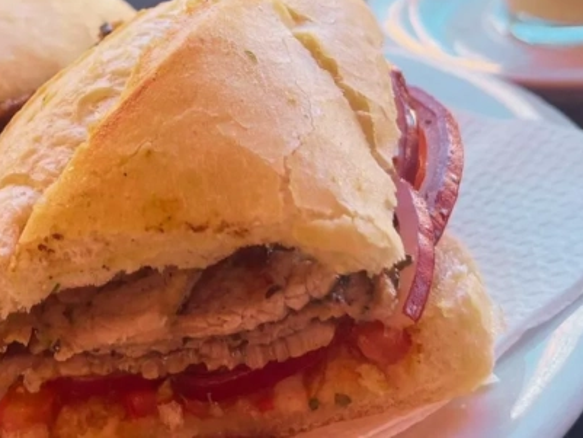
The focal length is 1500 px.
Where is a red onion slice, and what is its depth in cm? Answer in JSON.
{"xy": [438, 159], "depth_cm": 31.2}
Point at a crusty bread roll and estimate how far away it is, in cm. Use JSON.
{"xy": [188, 147], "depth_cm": 26.2}
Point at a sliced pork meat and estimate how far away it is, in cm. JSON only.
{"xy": [179, 322], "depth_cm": 26.8}
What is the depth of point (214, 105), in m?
0.266
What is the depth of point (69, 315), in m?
0.272
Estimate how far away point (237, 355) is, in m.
0.272
